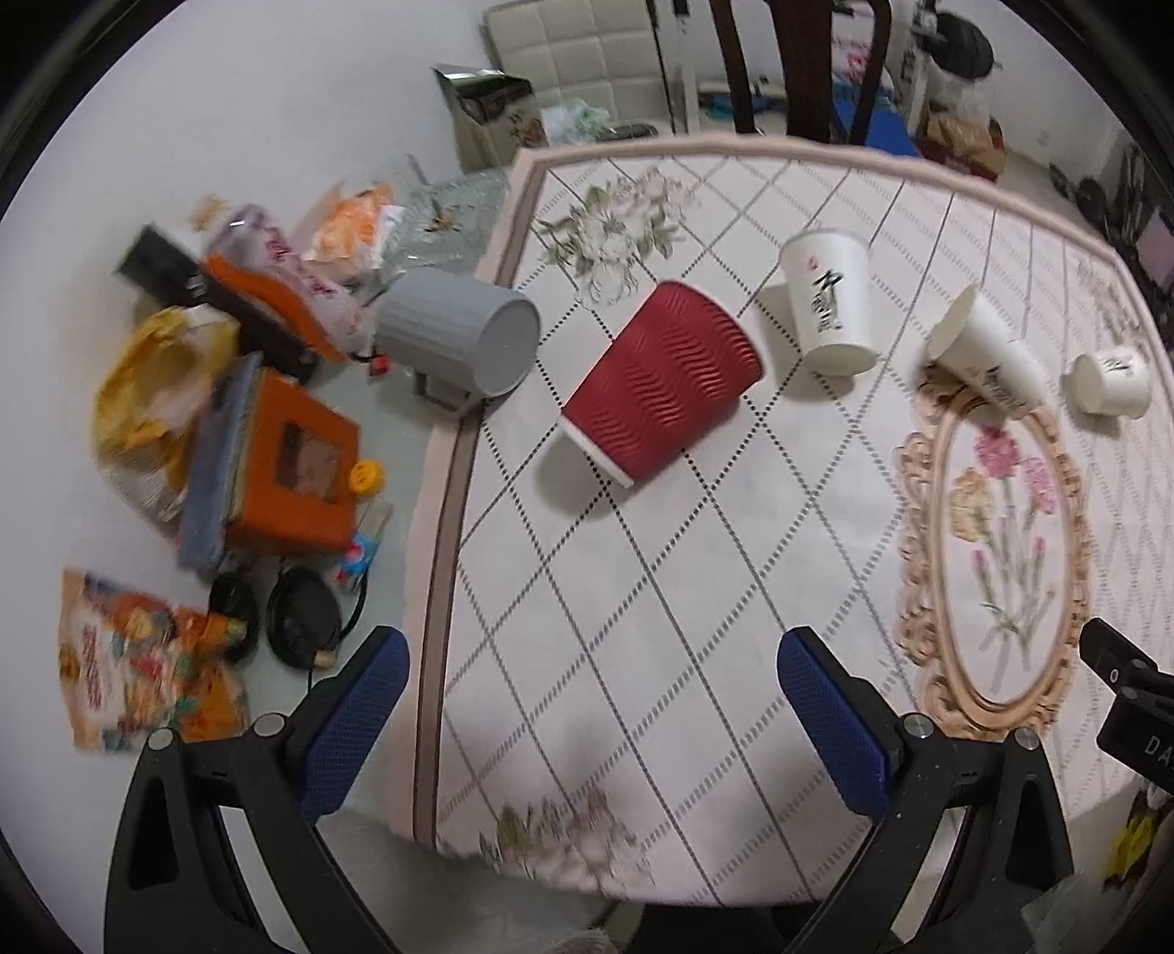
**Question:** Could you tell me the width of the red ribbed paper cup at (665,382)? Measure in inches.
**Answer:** 3.0

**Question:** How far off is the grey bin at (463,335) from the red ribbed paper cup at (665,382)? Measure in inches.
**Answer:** 5.1

